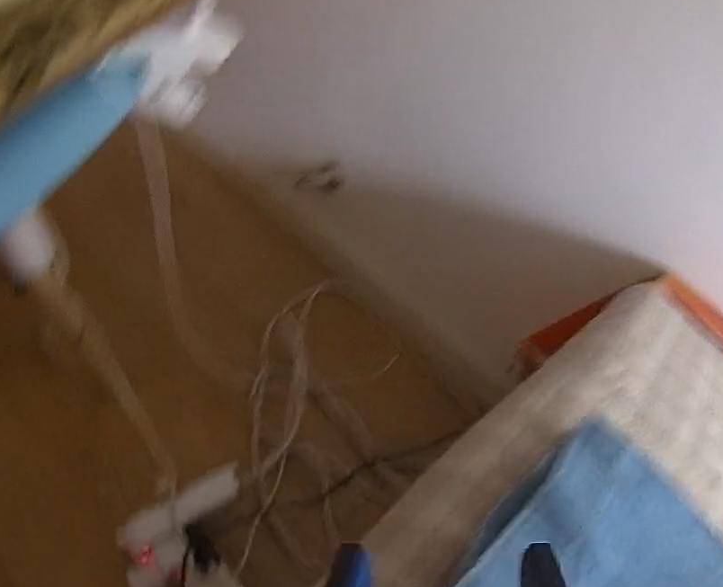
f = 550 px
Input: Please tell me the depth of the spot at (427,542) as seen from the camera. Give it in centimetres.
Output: roughly 20.8 cm
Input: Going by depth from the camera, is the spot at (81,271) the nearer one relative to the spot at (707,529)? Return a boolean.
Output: false
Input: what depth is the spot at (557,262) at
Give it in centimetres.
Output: roughly 67.0 cm
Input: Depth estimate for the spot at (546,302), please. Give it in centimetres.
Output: roughly 69.5 cm
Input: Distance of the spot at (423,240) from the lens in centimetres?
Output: roughly 79.9 cm
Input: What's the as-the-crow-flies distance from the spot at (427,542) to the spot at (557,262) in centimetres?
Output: roughly 53.0 cm
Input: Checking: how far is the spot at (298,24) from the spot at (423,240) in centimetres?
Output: roughly 41.7 cm
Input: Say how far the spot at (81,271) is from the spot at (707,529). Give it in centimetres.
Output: roughly 77.9 cm
